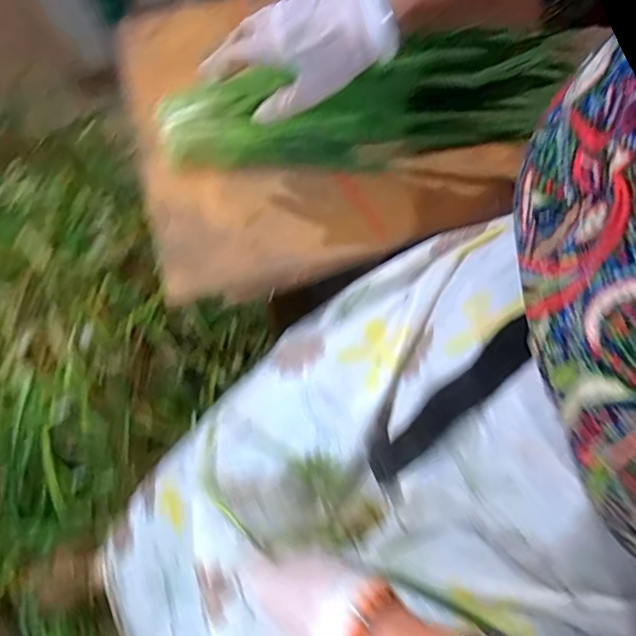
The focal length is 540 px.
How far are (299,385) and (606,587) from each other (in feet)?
0.900

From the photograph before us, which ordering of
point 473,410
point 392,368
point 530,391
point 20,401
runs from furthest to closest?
point 20,401
point 392,368
point 473,410
point 530,391

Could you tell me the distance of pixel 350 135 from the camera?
22.39 inches

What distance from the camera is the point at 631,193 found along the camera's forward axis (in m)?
0.214

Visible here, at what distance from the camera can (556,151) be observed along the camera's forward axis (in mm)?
258

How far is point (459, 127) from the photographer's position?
1.916ft

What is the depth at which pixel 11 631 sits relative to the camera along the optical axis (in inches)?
29.74

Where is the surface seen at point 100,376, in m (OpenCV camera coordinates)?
(-0.314, 0.084, 0.775)

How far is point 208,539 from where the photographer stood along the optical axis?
19.98 inches

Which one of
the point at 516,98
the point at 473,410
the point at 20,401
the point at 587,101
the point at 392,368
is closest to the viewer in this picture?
the point at 587,101

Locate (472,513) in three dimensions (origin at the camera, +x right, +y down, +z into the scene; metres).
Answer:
(0.118, 0.150, 0.411)

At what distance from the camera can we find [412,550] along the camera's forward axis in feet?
1.458

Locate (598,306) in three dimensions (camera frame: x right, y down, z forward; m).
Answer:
(0.118, -0.005, 0.225)

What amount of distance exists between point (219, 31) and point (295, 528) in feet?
1.905

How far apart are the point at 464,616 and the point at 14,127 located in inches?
50.77

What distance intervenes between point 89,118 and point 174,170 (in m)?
0.707

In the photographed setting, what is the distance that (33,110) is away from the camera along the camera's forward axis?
3.927 ft

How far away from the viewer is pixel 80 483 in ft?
2.632

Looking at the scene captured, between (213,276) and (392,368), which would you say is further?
(213,276)

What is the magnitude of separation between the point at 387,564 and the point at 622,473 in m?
0.294

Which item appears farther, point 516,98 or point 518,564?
point 516,98

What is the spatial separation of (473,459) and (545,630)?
0.397 ft

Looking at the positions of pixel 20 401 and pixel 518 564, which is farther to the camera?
pixel 20 401
